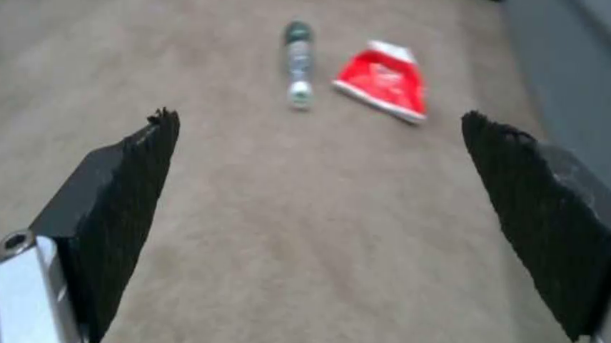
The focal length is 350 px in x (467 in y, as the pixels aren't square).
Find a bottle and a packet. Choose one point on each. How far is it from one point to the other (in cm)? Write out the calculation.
Bottle: at (298, 63), depth ≈ 60.0 cm
Packet: at (382, 82), depth ≈ 61.8 cm
Difference in the image plane ≈ 15.1 cm
Depth difference = 61.8 - 60.0 = 1.8 cm
Distance = sqrt(difference in the image plane^2 + depth difference^2) = sqrt(15.1^2 + 1.8^2) = 15.2 cm
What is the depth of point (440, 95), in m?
0.69
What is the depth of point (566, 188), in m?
0.08
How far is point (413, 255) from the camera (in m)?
0.42
